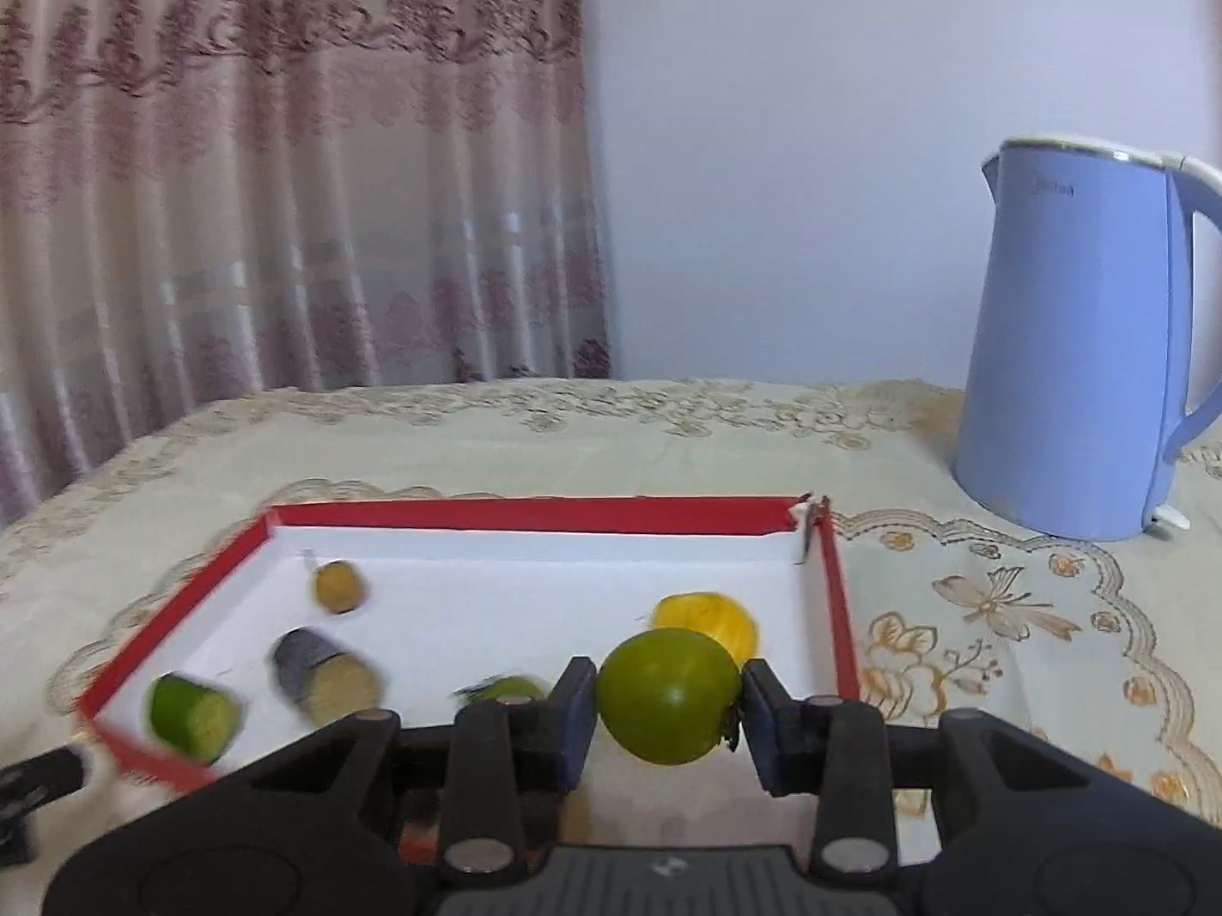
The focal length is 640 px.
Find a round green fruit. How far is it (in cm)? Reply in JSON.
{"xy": [665, 686], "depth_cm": 12.8}
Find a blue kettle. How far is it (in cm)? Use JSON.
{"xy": [1075, 427], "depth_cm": 30.7}
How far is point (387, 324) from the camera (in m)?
0.983
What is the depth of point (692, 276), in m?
1.203
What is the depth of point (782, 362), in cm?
118.9
